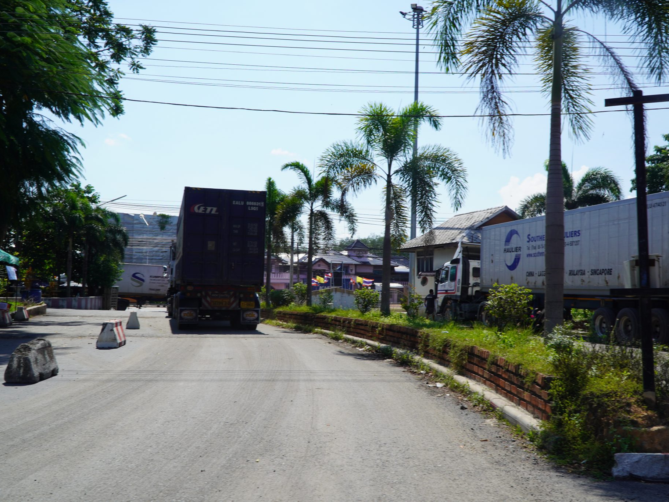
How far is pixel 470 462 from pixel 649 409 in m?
1.64

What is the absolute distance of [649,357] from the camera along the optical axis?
514 centimetres

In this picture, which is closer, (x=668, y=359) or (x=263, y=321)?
(x=668, y=359)

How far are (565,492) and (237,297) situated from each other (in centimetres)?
1609

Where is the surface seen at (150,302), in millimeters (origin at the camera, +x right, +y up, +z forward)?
(-19158, -5317, 60330)

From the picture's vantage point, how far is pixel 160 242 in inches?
3085

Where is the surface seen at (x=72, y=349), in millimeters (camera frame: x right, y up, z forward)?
(-5804, -2196, 12915)

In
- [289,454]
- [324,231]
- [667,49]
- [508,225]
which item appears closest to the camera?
[289,454]

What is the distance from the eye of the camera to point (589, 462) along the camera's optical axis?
4794 mm

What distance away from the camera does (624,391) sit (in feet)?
16.9

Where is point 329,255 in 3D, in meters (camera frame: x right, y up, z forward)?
(-0.68, -0.53, 74.22)

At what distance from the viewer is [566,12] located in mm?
9395

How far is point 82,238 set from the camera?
4890cm

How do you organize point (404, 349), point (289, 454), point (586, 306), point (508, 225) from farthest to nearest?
point (508, 225) → point (586, 306) → point (404, 349) → point (289, 454)

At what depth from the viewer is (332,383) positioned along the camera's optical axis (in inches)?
352

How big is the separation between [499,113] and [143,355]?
28.1ft

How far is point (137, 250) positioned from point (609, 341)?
3092 inches

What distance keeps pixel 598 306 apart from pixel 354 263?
55983 millimetres

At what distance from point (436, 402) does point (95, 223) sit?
4640cm

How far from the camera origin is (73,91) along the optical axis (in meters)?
15.7

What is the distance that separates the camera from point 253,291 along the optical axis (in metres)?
19.9

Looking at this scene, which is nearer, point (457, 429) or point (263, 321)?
point (457, 429)
